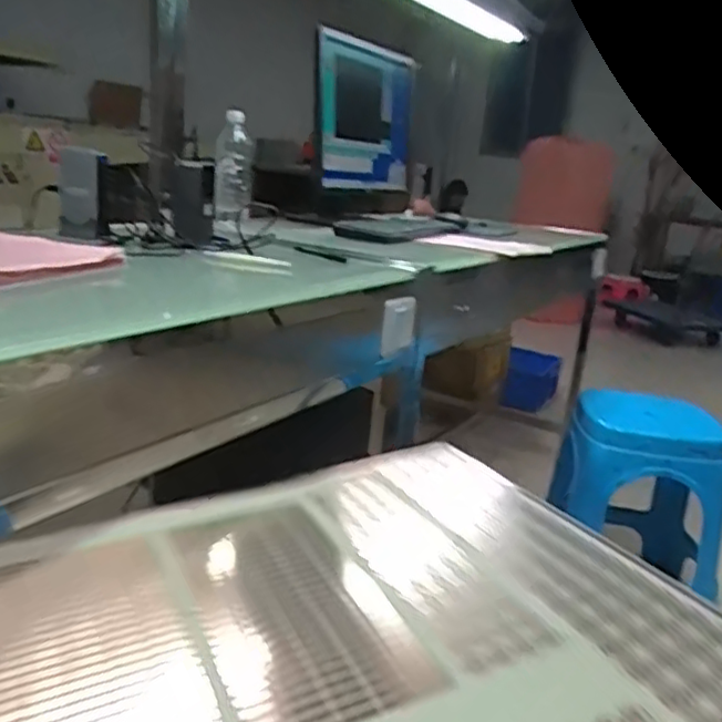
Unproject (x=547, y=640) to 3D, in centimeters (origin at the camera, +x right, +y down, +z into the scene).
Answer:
(10.7, 16.0, 40.1)

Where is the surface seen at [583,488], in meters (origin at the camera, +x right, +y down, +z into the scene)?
(0.437, 0.252, 1.377)

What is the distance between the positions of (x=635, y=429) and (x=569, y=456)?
15.8 centimetres

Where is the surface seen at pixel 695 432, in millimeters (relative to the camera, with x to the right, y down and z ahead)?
(655, 140, 1366)

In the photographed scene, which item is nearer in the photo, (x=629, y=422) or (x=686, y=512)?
(x=629, y=422)

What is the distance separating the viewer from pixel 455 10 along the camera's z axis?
175.0cm

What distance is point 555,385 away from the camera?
9.212ft

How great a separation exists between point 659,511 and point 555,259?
1.061m

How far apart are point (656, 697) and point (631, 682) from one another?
0.044ft

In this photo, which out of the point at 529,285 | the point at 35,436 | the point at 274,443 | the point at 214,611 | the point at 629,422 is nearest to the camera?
the point at 214,611

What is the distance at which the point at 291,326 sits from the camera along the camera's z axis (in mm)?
861

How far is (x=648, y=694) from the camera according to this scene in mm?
356

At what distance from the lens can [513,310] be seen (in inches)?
96.25

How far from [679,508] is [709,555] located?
0.868 feet

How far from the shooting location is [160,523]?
21.43 inches

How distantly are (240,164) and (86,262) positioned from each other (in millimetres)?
705

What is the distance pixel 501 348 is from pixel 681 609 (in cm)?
217.7

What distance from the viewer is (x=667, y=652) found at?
0.384 meters

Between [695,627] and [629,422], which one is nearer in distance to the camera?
[695,627]

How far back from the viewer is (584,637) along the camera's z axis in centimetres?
39.9

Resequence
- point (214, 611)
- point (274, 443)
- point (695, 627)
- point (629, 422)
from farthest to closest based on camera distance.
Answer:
point (629, 422), point (274, 443), point (214, 611), point (695, 627)

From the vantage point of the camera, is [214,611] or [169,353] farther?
[169,353]

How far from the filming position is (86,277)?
2.727ft
